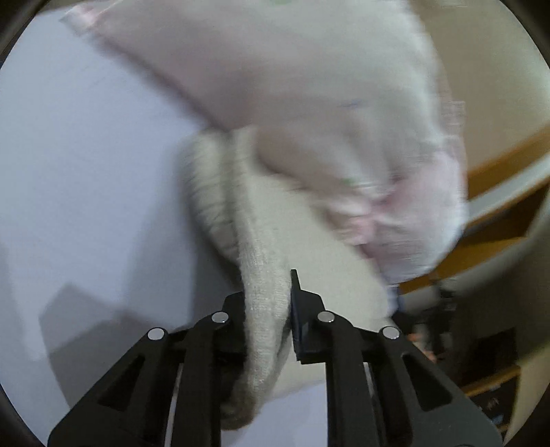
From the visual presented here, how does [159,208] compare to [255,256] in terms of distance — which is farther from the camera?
[159,208]

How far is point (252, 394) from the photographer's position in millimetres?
66

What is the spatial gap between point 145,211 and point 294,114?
0.16 metres

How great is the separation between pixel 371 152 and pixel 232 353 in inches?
10.29

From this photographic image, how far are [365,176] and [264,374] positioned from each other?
27.5 cm

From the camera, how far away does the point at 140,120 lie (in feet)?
0.44

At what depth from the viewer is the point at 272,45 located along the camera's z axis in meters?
0.13

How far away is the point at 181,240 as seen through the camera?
13.8cm

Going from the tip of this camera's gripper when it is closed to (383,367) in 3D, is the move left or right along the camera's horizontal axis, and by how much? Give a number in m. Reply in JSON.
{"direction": "right", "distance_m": 0.039}

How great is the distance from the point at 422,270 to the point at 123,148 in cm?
70.8

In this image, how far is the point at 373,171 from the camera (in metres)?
0.27

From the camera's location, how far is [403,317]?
0.36 m

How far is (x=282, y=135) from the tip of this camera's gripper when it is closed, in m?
0.14

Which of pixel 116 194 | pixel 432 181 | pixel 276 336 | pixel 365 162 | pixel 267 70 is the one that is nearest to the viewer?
pixel 276 336

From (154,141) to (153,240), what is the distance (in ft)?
0.27

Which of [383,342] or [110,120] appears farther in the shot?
[110,120]

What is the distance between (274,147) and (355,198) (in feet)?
0.51

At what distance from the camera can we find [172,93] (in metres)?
0.16

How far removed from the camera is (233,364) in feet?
0.23

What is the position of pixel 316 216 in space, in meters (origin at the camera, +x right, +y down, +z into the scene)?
(0.064, -0.014, 0.293)

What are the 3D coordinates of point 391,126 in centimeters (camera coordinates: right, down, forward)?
(14.6, -12.2, 20.8)

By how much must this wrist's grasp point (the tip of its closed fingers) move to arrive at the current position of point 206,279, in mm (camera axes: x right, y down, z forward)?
(-46, 4, 13)

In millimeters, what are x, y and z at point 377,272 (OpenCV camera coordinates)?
(268, 116, 477)

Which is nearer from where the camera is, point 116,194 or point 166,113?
point 116,194

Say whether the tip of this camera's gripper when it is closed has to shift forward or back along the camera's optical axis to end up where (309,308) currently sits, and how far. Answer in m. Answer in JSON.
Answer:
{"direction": "back", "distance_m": 0.042}

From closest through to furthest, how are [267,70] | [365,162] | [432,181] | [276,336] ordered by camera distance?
[276,336] < [267,70] < [365,162] < [432,181]

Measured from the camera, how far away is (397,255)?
43.4 cm
